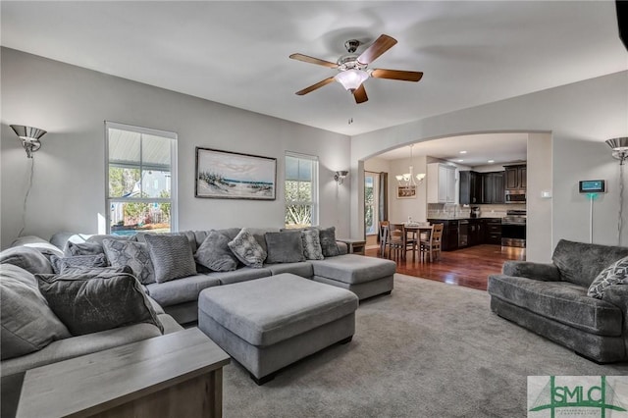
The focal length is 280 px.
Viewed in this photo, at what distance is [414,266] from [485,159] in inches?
201

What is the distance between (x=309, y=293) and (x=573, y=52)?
351 centimetres

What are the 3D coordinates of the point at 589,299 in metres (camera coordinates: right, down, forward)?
(2.23, 0.74, 2.29)

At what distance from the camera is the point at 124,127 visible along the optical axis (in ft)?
11.4

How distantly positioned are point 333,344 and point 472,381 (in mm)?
1056

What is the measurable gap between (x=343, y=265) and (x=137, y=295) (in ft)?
8.74

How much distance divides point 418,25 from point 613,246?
116 inches

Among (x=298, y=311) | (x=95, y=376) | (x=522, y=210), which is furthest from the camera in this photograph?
(x=522, y=210)

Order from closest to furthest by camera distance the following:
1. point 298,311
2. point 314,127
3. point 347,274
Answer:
point 298,311 → point 347,274 → point 314,127

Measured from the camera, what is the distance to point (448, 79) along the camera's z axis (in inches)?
135

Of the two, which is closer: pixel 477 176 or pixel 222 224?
pixel 222 224

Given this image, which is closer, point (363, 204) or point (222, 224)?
point (222, 224)

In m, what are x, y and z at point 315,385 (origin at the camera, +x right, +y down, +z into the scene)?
(0.01, 1.21, 1.93)

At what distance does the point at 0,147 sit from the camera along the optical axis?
9.04 feet

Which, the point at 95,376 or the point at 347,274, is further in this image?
the point at 347,274

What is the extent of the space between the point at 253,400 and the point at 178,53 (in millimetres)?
3154

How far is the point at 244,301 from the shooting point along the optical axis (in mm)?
2256

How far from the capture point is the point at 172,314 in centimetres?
277

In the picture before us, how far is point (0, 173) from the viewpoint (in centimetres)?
275

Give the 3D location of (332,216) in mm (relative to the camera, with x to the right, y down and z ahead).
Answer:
(384, 156, 5961)

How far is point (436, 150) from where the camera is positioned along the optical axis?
7504 mm

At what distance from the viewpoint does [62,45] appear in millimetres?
2750

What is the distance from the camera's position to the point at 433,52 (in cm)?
283
